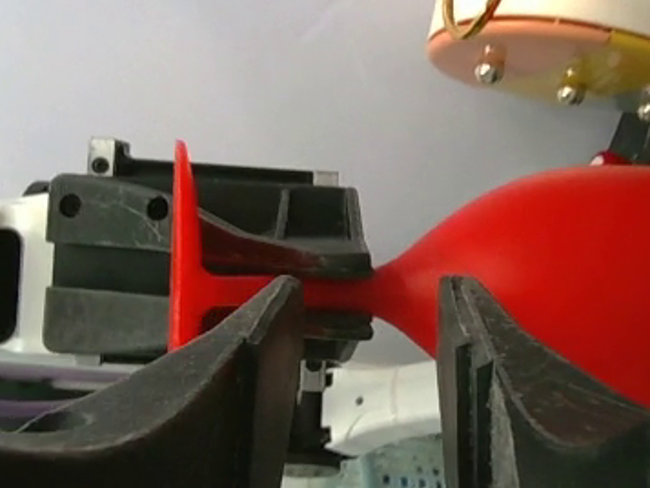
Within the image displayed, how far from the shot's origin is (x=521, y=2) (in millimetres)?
446

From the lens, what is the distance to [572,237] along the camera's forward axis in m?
0.18

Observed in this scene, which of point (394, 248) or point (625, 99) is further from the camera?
point (394, 248)

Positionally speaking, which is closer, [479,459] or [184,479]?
[184,479]

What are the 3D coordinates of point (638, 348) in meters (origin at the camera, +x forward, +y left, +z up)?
(0.179, -0.081, -0.027)

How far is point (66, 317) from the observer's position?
9.54 inches

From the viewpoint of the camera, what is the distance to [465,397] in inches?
4.40

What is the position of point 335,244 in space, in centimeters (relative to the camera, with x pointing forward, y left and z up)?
(20.1, -0.3, 0.0)

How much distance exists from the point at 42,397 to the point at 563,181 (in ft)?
2.29

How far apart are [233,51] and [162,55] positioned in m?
0.07

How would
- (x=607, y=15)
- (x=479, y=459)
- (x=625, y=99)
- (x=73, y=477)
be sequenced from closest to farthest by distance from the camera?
(x=73, y=477) → (x=479, y=459) → (x=607, y=15) → (x=625, y=99)

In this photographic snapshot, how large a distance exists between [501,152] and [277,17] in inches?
10.82

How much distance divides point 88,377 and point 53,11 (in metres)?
0.37

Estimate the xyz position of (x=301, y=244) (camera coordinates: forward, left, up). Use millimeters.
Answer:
(198, 6, 0)

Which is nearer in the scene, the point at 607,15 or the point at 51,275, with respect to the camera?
the point at 51,275

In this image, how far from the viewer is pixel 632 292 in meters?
0.18

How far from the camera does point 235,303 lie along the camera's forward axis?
18.2 centimetres

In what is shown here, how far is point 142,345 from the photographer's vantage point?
234 mm

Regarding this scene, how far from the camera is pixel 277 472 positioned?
0.13 metres

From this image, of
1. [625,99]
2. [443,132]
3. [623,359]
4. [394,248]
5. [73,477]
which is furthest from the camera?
[394,248]

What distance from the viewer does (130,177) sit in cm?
25.8

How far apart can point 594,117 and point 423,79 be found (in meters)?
0.20
